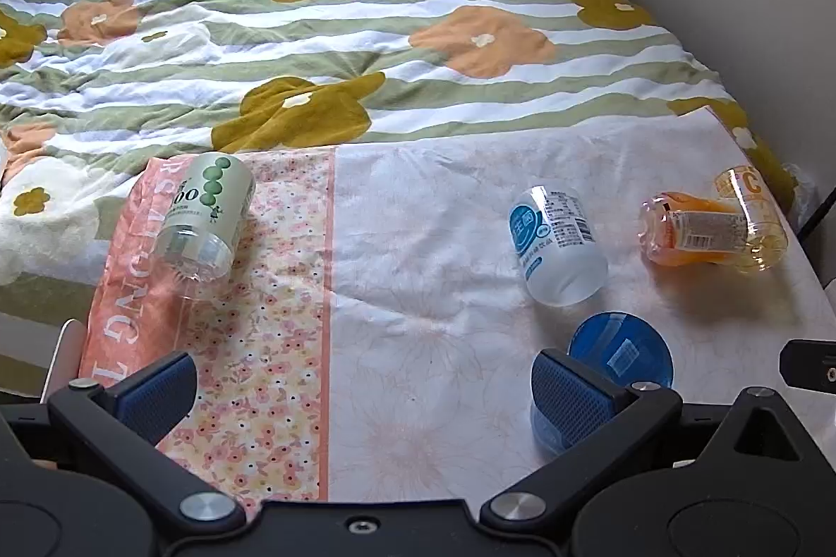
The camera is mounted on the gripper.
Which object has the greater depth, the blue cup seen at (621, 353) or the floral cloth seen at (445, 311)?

floral cloth

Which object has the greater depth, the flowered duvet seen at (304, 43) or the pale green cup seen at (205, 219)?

flowered duvet

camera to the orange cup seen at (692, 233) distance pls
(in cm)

34.7

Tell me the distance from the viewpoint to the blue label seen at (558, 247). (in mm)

335

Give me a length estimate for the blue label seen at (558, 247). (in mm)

89

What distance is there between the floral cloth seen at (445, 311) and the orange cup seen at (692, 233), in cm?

20.2

